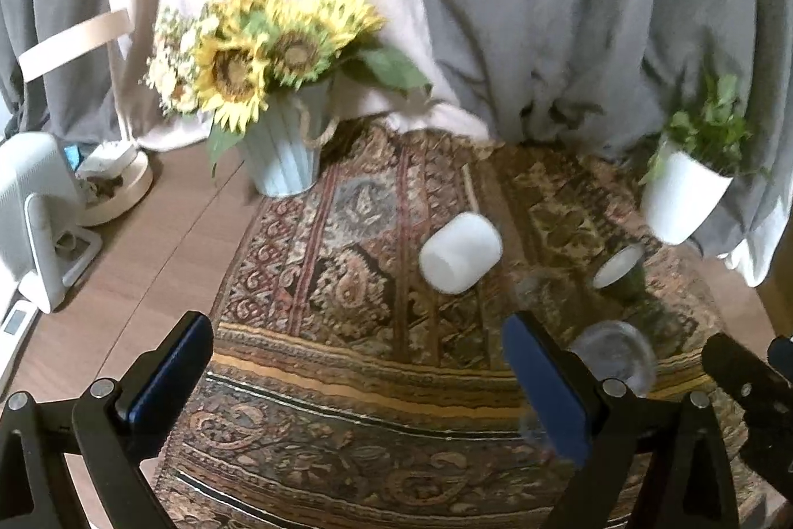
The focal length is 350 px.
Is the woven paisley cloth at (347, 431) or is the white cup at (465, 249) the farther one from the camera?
the white cup
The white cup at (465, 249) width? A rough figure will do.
3 inches
